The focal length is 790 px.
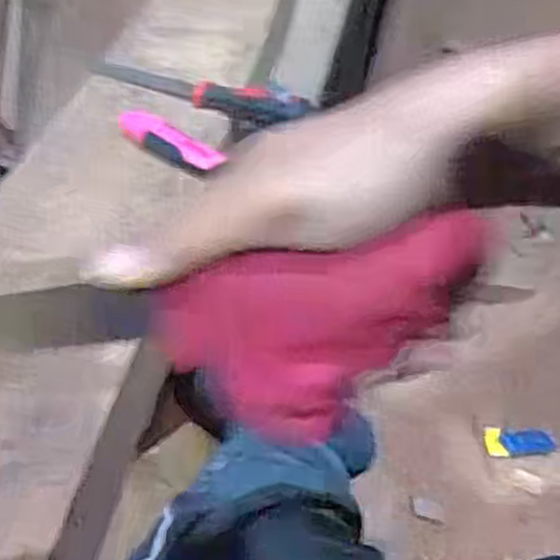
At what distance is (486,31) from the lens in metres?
1.473

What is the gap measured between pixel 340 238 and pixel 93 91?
0.493 metres

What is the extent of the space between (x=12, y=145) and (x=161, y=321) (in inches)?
81.19

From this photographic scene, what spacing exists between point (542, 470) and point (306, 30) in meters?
0.951

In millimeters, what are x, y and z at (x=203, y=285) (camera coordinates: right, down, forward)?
(-24, 2, 247)

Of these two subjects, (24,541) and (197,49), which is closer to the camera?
(24,541)

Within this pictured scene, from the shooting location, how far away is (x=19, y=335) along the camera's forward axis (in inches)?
10.07

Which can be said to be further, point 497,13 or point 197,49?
point 497,13

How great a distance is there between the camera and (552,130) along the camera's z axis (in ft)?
0.880

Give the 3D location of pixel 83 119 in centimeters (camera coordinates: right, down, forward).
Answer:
(-16.1, -13.1, 64.3)

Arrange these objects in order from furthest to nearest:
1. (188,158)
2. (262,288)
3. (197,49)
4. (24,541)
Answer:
(197,49) > (188,158) > (24,541) > (262,288)

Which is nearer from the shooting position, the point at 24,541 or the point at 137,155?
the point at 24,541

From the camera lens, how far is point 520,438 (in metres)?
1.377

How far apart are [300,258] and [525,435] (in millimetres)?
1241

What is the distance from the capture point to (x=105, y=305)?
0.252 metres

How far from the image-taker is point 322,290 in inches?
9.87

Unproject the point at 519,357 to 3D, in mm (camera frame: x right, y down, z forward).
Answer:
(432, 141, 1426)

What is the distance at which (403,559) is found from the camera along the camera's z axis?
125.2 centimetres

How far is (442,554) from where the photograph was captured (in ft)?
4.153

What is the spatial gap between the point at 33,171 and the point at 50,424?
277 millimetres

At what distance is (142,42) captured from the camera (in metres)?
0.760

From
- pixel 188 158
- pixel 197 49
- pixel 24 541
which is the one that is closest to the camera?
pixel 24 541

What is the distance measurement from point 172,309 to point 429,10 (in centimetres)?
127.3
